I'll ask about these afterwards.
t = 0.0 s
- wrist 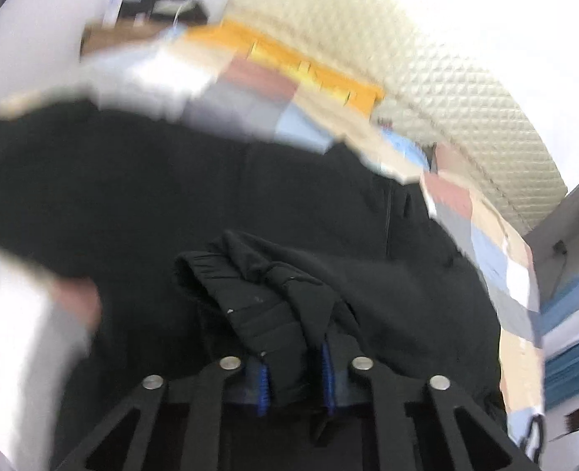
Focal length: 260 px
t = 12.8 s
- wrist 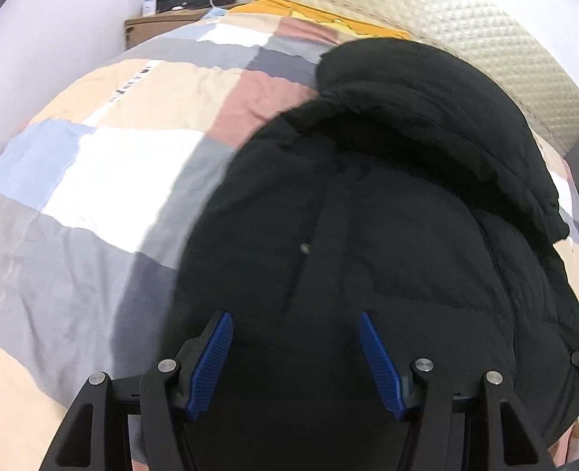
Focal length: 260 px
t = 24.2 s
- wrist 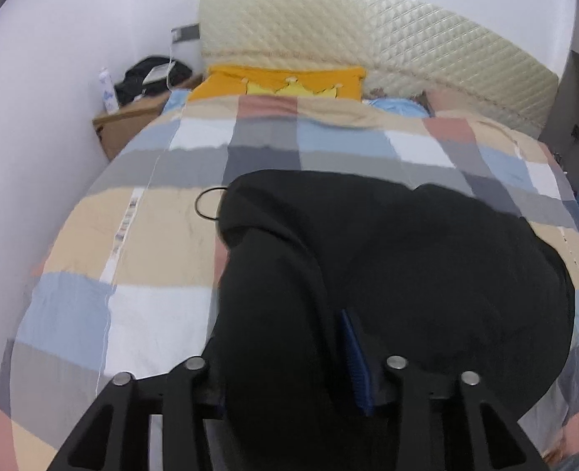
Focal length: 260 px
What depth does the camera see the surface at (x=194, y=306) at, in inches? 13.6 inches.
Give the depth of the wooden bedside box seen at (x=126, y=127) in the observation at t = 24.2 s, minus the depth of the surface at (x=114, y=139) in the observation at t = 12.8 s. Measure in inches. 23.4 inches.
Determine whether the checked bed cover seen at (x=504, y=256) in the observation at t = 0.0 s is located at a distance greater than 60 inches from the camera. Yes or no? No.
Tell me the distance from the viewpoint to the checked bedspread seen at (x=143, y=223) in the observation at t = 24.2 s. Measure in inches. 17.8 inches.
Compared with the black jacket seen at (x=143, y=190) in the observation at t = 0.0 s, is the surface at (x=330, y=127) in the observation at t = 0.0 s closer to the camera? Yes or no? No.
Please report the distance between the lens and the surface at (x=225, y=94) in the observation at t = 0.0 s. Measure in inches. 17.8 inches.
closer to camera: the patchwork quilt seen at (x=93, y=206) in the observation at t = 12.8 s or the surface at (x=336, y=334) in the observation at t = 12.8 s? The surface at (x=336, y=334) in the observation at t = 12.8 s.
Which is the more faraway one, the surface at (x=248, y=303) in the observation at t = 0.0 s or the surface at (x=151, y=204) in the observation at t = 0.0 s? The surface at (x=151, y=204) in the observation at t = 0.0 s.
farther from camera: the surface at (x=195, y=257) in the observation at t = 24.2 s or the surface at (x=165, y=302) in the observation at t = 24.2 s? The surface at (x=195, y=257) in the observation at t = 24.2 s.
